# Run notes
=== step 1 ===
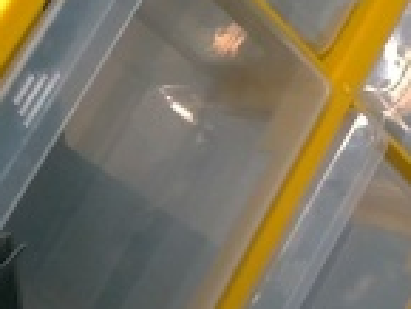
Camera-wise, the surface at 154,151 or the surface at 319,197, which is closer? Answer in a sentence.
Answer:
The surface at 154,151 sits closer.
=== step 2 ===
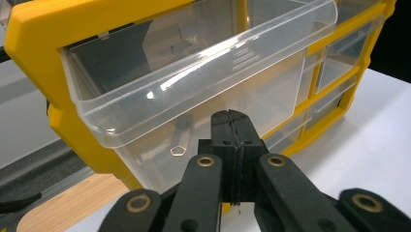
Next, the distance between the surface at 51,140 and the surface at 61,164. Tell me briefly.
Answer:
16.0 centimetres
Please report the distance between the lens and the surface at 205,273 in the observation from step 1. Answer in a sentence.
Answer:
That's 17.4 centimetres.
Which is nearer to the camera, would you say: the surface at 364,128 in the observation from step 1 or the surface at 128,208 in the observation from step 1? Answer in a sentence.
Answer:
The surface at 128,208 in the observation from step 1 is nearer.
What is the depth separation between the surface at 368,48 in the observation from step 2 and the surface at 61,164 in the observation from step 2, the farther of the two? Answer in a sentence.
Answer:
Depth difference is 91.6 centimetres.
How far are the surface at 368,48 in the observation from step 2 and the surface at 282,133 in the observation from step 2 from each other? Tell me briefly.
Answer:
Somewhere around 19.3 centimetres.
